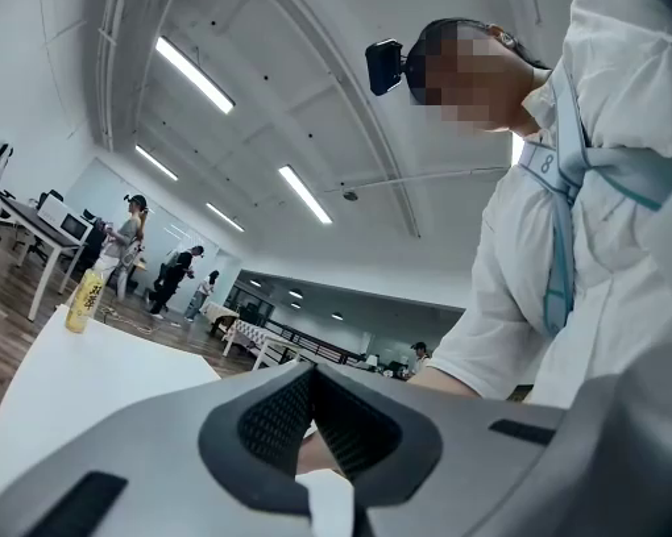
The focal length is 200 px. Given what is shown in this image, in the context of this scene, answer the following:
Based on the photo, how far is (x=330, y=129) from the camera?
97.01 inches

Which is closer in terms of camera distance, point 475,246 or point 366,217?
point 475,246

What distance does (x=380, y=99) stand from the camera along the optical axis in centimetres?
175.2

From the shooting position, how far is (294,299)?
18.158 ft

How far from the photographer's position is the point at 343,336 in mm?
4914

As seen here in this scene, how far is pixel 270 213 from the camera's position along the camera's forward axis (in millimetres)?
5040

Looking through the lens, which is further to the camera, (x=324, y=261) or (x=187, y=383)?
(x=324, y=261)

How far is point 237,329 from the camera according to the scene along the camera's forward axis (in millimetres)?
3167

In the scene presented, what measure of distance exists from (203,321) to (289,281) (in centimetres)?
271.6

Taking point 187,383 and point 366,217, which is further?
point 366,217

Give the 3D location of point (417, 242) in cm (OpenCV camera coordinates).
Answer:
(148.7, -46.8, 356.3)

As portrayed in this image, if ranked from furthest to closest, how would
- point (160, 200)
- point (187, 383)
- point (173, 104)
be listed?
1. point (160, 200)
2. point (173, 104)
3. point (187, 383)

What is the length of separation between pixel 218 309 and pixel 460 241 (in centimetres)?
526.3

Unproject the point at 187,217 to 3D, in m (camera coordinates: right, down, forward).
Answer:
(-3.980, -1.404, 4.466)

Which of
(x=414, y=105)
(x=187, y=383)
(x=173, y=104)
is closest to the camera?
(x=187, y=383)

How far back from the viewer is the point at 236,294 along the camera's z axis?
536.3 centimetres

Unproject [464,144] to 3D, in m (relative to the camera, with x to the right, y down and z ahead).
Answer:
(1.505, -1.416, 1.909)

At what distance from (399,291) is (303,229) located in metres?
3.08

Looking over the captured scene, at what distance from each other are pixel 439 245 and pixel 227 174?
4732 mm

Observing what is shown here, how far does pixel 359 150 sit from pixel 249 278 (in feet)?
14.84

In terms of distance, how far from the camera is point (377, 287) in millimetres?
3629

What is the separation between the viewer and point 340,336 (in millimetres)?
4928

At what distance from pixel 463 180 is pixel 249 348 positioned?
473.4 cm
